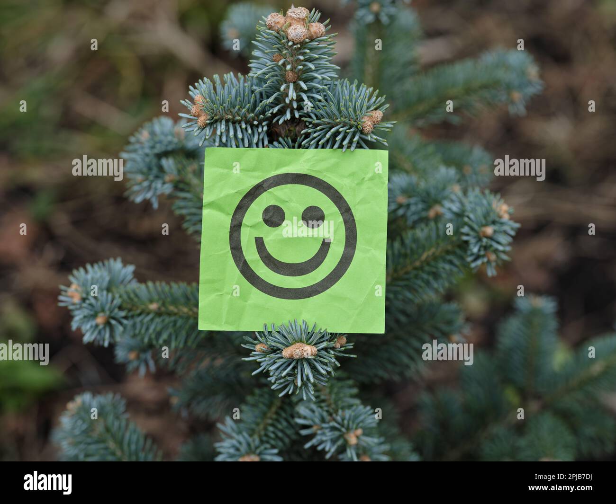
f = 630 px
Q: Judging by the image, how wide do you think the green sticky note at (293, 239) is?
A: 0.077 metres
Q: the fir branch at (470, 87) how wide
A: 0.029 metres
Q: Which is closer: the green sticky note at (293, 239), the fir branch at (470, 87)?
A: the green sticky note
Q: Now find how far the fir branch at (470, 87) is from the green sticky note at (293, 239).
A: 0.156 metres
